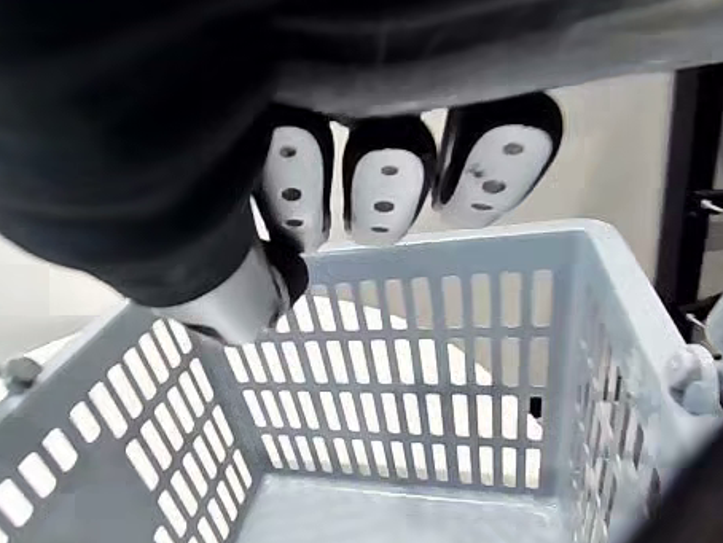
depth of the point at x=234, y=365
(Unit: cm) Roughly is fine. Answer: ~32cm
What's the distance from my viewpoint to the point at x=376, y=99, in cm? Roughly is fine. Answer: ~7cm
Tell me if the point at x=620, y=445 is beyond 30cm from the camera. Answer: nope
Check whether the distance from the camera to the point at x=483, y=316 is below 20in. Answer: yep
